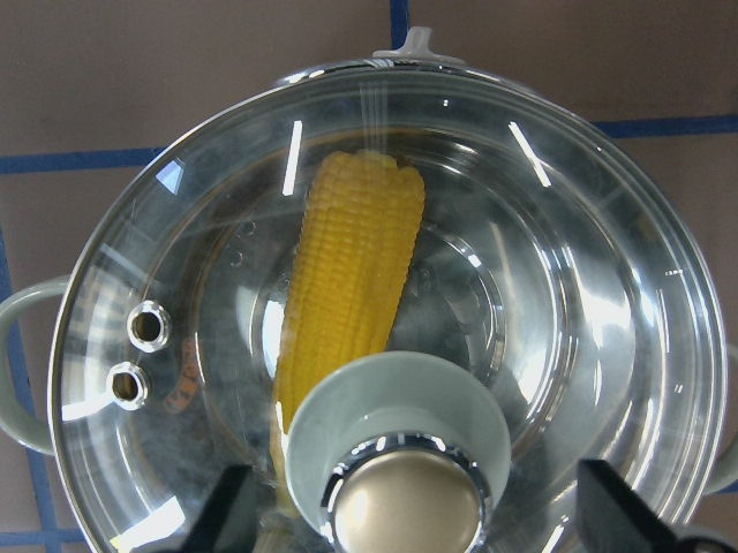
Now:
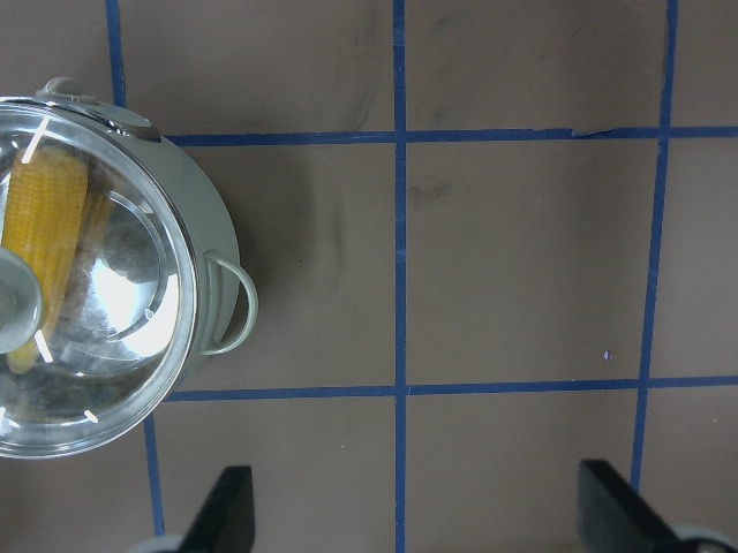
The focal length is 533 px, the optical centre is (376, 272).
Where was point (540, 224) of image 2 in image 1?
out of view
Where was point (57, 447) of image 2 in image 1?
out of view
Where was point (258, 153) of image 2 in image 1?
hidden
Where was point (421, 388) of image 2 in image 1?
out of view
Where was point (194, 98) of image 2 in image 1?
[517, 71]
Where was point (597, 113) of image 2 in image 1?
out of view
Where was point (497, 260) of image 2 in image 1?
out of view
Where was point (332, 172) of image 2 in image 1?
[712, 175]
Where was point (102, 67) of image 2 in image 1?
[379, 26]
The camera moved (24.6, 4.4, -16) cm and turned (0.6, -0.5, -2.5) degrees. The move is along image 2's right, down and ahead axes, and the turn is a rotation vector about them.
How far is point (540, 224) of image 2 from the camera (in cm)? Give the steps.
Match in image 1: out of view, so can't triangulate
Depth ≈ 49.0 cm
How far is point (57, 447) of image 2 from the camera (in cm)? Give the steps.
Match in image 1: out of view, so can't triangulate
Depth ≈ 38.3 cm
